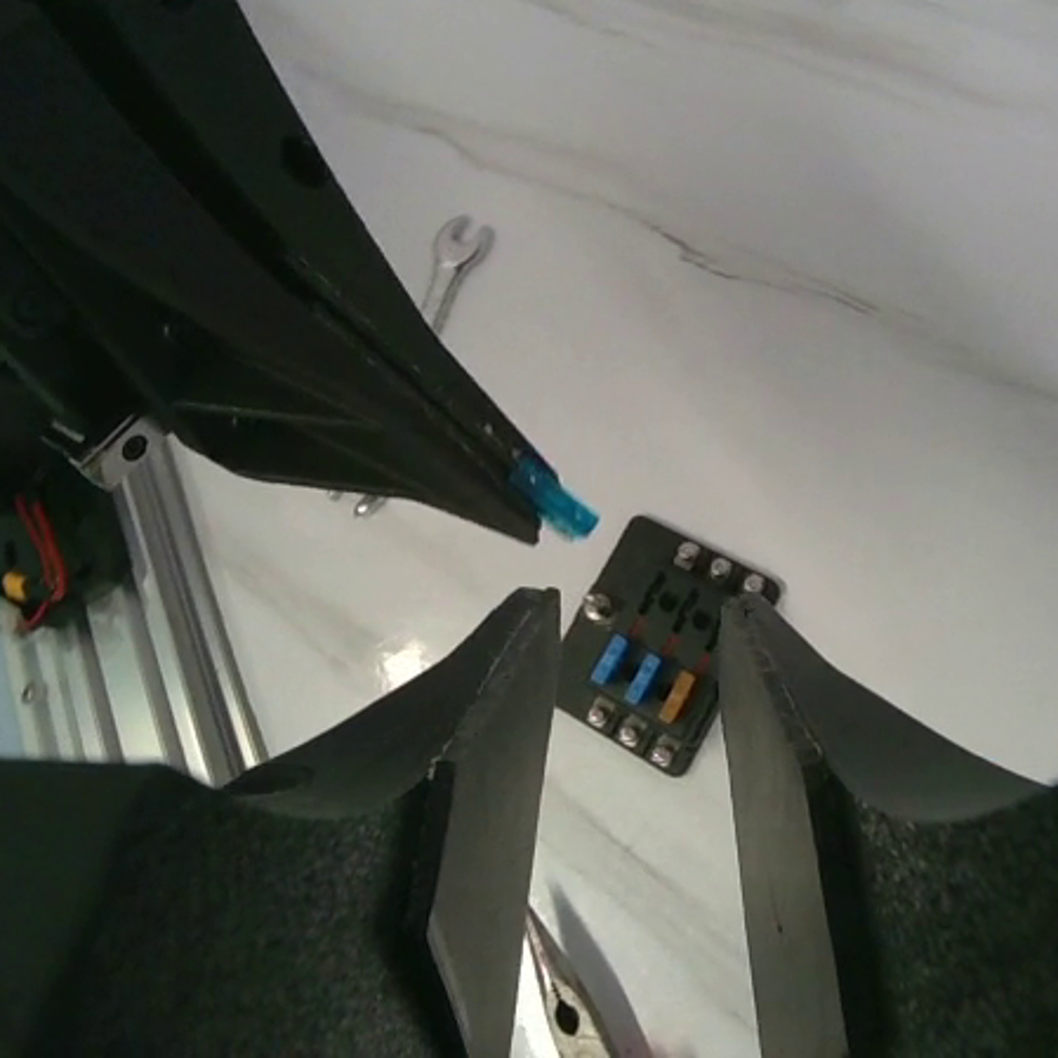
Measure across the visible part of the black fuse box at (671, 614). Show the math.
Real span ≈ 8.5 cm
Endpoints: (606, 738), (709, 545)
Span in the image = sqrt((709 - 606)^2 + (738 - 545)^2) = 219 px
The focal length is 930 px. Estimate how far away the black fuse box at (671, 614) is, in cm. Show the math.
Distance from the camera = focal length * real span / span in the image = 930 * 8.5 / 219 = 36.1 cm
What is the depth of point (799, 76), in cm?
42.8
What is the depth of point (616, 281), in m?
0.422
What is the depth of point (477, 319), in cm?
43.8
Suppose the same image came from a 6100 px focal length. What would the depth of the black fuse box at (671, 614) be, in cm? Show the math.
Distance from the camera = focal length * real span / span in the image = 6100 * 8.5 / 219 = 236.8 cm
